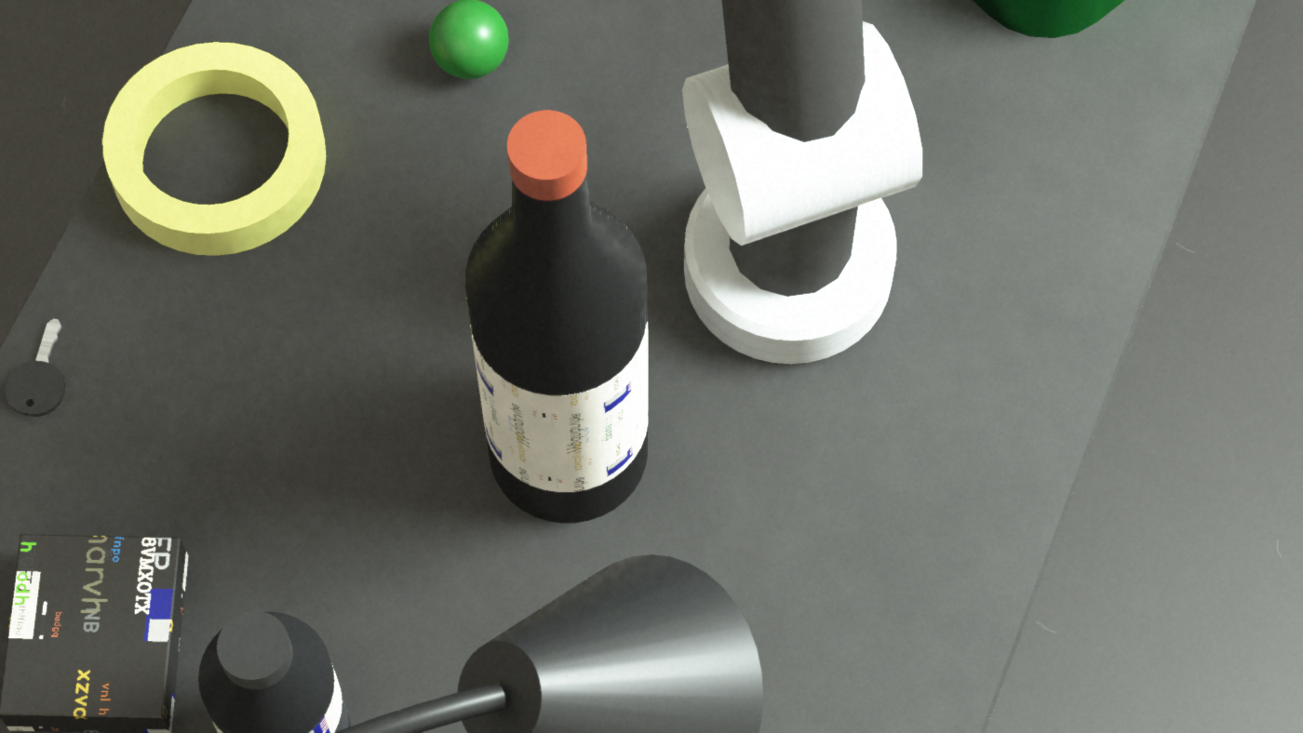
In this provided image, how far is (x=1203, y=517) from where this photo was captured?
1.995 meters

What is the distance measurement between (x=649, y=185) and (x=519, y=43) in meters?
0.105

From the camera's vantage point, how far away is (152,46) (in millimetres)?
2154

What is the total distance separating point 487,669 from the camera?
40.44 inches

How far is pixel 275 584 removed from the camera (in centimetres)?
131.9

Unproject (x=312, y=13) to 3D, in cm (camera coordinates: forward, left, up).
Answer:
(144.6, 17.4, 18.1)

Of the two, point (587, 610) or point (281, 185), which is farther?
point (281, 185)

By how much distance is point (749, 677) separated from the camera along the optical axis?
106.0 cm

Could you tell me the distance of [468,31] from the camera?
54.99 inches

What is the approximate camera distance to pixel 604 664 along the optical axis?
3.375 ft

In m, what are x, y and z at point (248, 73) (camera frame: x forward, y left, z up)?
(1.404, 0.200, 0.146)

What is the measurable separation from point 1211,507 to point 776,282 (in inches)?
29.95

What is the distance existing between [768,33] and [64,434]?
1.352 feet

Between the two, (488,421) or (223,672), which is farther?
(488,421)

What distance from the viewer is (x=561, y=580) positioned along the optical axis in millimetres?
1320

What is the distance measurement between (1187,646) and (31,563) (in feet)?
3.071

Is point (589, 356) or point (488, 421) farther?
point (488, 421)
